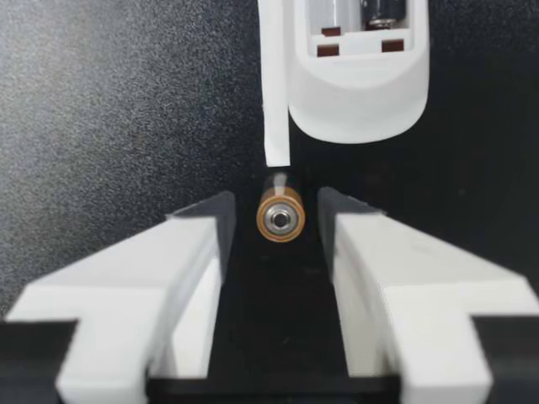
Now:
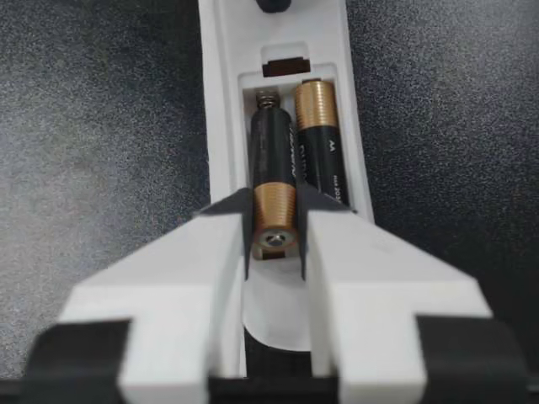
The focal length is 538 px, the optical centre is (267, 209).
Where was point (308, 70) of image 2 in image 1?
out of view
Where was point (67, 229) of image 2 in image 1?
[109, 14]
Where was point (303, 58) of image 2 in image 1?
out of view
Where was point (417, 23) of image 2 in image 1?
out of view
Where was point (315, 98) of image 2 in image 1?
out of view
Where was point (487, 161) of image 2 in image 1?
out of view
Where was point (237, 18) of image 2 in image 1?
out of view
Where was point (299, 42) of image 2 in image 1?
out of view
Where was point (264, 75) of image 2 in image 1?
out of view
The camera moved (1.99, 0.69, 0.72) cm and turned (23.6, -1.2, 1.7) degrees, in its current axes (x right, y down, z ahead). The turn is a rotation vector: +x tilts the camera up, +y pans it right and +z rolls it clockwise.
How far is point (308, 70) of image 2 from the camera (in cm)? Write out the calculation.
In image 1: out of view, so can't triangulate
Depth ≈ 17.7 cm
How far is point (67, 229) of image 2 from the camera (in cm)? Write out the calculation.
In image 1: (109, 14)
Lens distortion: small
With the camera's turn undone = (109, 14) rotated by (-23.6, 1.2, -1.7) degrees = (128, 248)
Shift in x = 128 − 67 = 61 px
Pixels from centre = 128 − 267 = -139 px
Depth = (focal length × move right − pixels from centre × move ahead) / shift = (538 × 1.99 − (-139) × 0.72) / 61 = (1070.62 − (-100.08)) / 61 = 1170.7 / 61 = 19.2 cm
